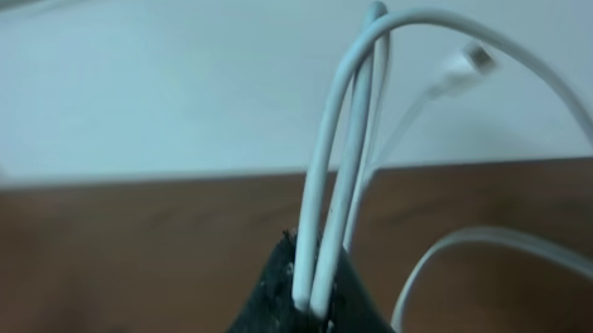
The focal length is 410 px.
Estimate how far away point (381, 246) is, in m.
0.53
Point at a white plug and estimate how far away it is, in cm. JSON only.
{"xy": [471, 63], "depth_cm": 49.9}
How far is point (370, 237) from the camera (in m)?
0.55
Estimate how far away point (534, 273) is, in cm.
44.8
